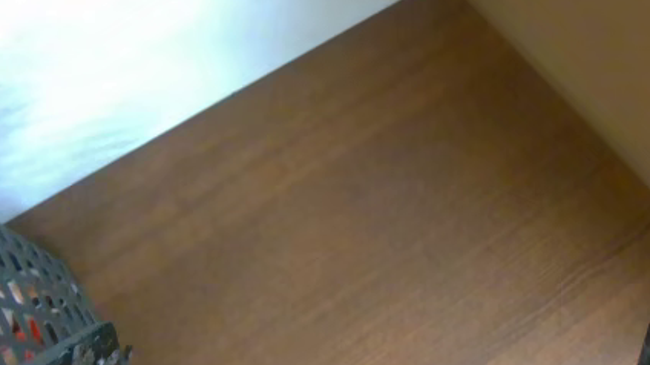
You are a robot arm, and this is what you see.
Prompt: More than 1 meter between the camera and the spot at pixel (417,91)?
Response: no

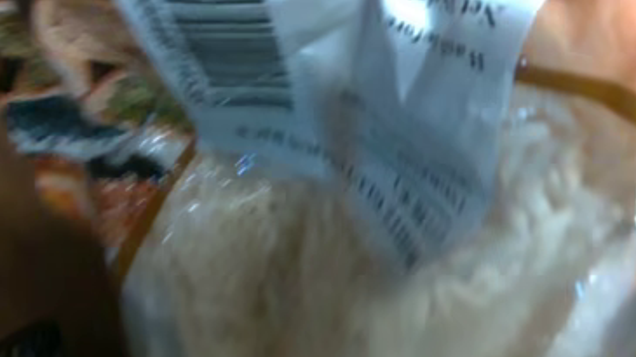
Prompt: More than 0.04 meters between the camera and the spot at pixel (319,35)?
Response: yes

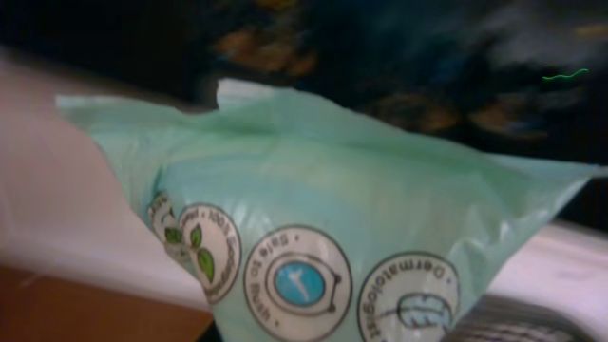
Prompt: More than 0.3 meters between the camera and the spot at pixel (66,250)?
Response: yes

